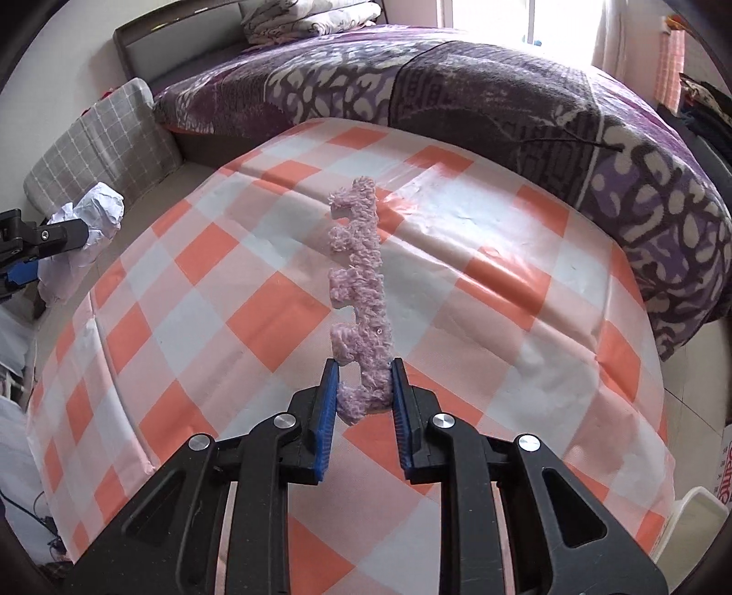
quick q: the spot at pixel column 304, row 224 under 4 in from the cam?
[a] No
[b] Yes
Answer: a
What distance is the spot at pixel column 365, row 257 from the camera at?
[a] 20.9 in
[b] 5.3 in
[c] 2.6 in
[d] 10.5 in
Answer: b
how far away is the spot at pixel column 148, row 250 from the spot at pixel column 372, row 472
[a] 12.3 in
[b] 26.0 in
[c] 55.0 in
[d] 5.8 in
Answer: a
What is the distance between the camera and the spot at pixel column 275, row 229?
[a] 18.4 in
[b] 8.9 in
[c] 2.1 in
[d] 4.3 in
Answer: b
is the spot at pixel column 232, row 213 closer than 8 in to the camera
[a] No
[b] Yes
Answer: a
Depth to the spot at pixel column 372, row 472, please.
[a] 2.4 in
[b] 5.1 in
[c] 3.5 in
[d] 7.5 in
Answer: b
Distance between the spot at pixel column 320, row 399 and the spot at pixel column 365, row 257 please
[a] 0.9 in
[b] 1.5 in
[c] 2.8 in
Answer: c
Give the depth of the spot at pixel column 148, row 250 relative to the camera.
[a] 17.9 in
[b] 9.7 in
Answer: b
